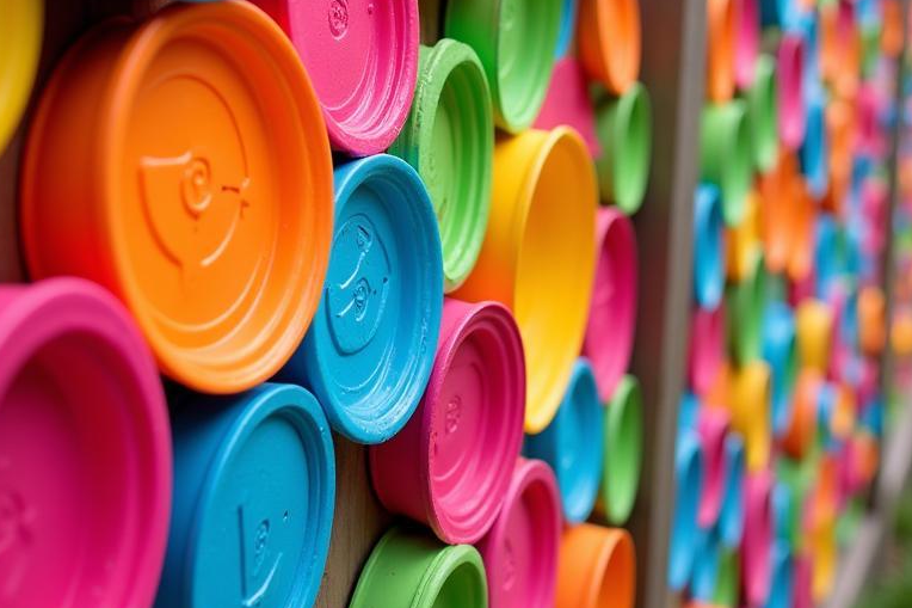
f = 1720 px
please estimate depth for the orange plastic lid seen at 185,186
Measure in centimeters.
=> 39.9 centimeters
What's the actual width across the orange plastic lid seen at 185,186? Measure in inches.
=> 3.5 inches
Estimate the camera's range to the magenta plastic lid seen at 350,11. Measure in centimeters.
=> 46.2 centimeters
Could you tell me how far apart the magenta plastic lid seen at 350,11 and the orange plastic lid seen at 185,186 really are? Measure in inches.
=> 3.3 inches
